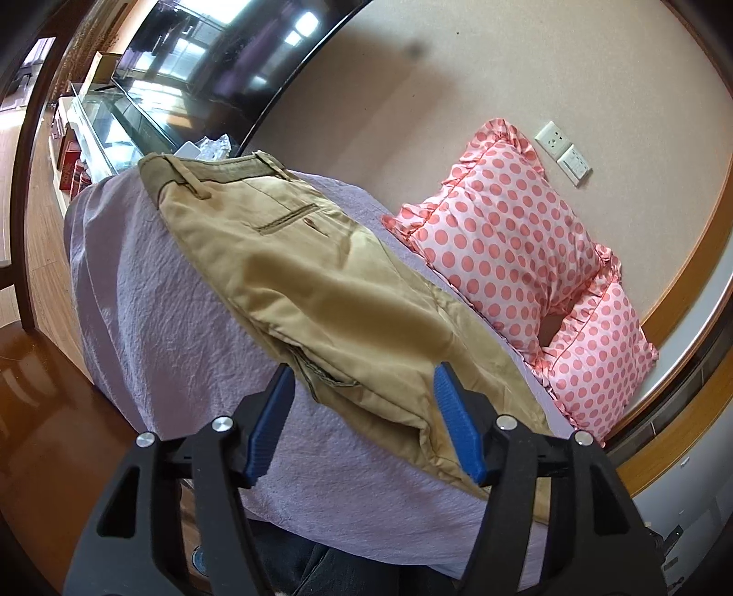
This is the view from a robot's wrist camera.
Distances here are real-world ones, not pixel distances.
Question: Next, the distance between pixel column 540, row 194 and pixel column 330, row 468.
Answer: 697 mm

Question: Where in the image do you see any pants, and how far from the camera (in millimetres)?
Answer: column 321, row 275, 156 mm

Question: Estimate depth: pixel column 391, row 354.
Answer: 165 mm

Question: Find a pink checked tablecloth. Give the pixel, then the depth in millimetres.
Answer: Not found

